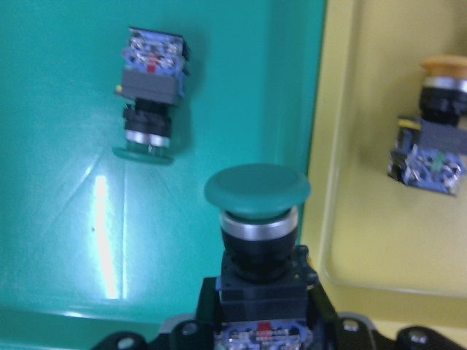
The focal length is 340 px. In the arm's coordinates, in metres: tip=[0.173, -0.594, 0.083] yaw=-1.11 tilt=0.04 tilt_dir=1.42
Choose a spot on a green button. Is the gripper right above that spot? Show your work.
Green button: pixel (253, 191)
Going straight down, the gripper lands at: (260, 298)
Gap right in the image ≈ -0.002 m
Gap up in the image ≈ 0.055 m
Image right, in the arm's axes = (cos(yaw), sin(yaw)) = (cos(-1.11), sin(-1.11)) = (0.445, -0.896)
Image up, in the arm's axes = (-sin(yaw), cos(yaw)) = (0.896, 0.445)
Move = gap right × image right + gap up × image up = -0.002 × (0.445, -0.896) + 0.055 × (0.896, 0.445) = (0.048, 0.026) m
Goal = tip + move = (0.173, -0.594) + (0.048, 0.026) = (0.221, -0.568) m
Distance to move = √(0.048² + 0.026²) = 0.055 m
Lined up (within 0.02 m)? 0.055 ≥ 0.02, so no
